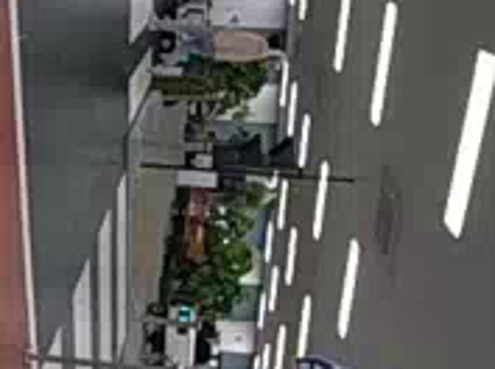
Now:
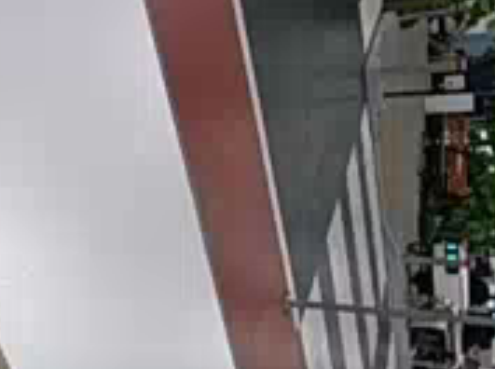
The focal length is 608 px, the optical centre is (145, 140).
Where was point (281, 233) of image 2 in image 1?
[30, 286]
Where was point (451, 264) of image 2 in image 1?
[182, 325]
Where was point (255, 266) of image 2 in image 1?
[1, 318]
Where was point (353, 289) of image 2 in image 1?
[93, 345]
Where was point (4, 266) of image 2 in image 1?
out of view
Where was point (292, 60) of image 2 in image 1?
[62, 122]
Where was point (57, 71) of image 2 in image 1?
out of view
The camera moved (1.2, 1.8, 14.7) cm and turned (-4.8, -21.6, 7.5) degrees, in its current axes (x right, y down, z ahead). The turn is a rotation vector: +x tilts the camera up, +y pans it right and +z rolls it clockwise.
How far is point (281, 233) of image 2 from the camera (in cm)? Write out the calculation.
In image 1: (30, 286)
Lens distortion: small
With the camera's turn undone = (30, 286) rotated by (4.8, 21.6, -7.5) degrees = (278, 232)
Disparity in x = 278 - 281 = -3 px, too small to triangulate
Depth ~ 354.1 cm
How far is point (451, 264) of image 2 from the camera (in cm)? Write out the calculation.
In image 1: (182, 325)
Lens distortion: small
With the camera's turn undone = (182, 325) rotated by (4.8, 21.6, -7.5) degrees = (449, 264)
Disparity in x = 449 - 451 = -2 px, too small to triangulate
Depth ~ 741.0 cm
